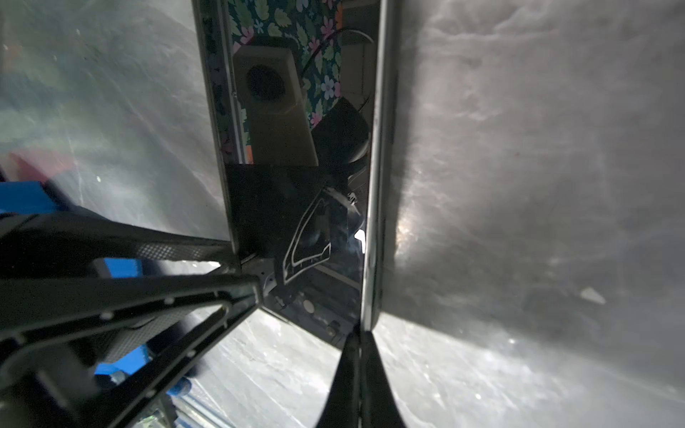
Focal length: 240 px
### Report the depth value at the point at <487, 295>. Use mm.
It's 85mm away.

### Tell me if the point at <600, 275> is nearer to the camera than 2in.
nope

